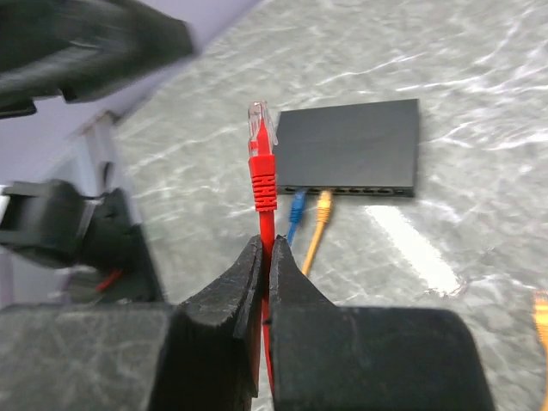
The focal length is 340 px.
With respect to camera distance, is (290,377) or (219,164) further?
(219,164)

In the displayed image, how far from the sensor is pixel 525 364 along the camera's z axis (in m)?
0.247

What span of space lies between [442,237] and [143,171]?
0.422m

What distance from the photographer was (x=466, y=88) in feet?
1.139

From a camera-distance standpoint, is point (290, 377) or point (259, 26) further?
point (259, 26)

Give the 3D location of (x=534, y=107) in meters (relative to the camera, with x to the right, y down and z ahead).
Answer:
(0.247, -0.092, 0.311)

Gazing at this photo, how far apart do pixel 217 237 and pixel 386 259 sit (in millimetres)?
200

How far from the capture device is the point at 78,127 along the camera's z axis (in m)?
0.627

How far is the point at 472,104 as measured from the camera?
0.338m

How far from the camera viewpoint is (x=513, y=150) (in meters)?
0.306

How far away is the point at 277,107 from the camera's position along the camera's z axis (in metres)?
0.450

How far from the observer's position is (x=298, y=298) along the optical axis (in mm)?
81

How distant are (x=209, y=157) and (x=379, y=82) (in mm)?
240

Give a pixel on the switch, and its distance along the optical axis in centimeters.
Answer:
(351,154), 34.7 centimeters

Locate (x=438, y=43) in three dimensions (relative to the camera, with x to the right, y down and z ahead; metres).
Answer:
(0.189, -0.187, 0.382)

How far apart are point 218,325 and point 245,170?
39.4cm

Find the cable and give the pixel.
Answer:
(264, 215)

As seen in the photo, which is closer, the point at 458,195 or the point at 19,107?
the point at 19,107

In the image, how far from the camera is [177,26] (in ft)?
0.469
